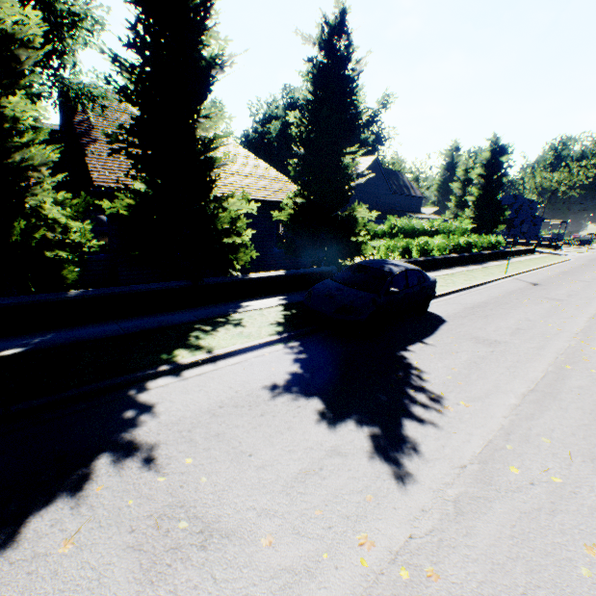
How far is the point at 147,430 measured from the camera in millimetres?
4145

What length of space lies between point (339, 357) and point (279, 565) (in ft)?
13.9

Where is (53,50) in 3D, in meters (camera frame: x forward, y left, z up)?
(10.70, 8.43, 8.53)

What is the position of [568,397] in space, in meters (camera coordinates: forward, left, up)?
(5.53, -4.88, -1.79)

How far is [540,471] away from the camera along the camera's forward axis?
3.81 m

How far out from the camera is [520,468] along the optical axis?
3835 mm

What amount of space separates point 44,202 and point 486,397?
1047 cm

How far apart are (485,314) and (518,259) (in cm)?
2205

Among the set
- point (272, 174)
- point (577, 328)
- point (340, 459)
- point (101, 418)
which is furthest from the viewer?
point (272, 174)

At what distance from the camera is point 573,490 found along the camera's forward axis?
3.55 meters

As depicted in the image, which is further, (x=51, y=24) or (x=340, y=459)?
(x=51, y=24)

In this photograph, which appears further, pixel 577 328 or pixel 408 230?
pixel 408 230

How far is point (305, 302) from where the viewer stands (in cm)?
810

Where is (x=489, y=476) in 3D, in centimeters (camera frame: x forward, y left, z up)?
(369, -231, -215)

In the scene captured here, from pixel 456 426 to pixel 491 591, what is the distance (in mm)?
2255

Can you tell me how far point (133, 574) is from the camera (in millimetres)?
2507

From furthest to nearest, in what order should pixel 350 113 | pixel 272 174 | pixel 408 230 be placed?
pixel 408 230, pixel 272 174, pixel 350 113

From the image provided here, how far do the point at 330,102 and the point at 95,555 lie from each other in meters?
14.8

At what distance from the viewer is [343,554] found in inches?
108

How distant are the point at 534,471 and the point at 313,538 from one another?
2.95 m

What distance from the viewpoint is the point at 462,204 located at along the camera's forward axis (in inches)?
2568

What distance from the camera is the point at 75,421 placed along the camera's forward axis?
426 cm

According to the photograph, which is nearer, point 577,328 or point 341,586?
point 341,586
